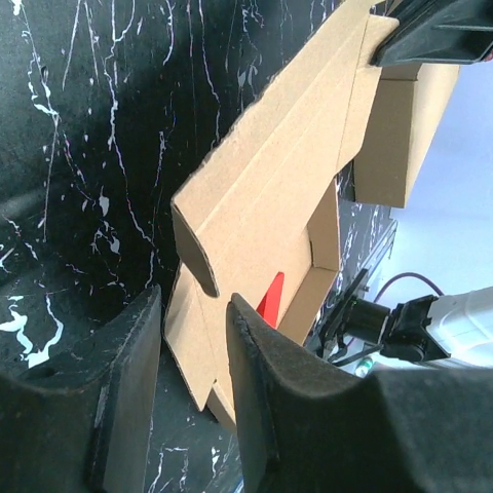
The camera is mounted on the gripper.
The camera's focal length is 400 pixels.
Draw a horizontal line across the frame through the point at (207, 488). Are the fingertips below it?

no

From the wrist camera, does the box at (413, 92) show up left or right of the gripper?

right

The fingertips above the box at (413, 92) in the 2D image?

no

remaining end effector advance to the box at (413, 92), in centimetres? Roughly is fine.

roughly 27 cm

